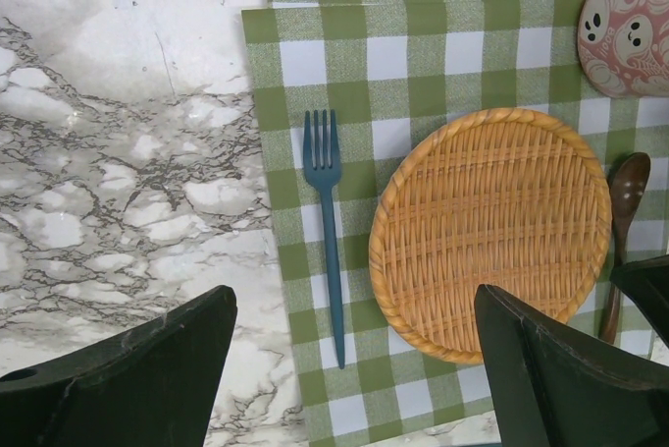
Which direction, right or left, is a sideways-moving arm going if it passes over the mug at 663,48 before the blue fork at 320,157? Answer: Left.
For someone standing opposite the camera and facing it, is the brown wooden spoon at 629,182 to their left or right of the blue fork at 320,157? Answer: Left.
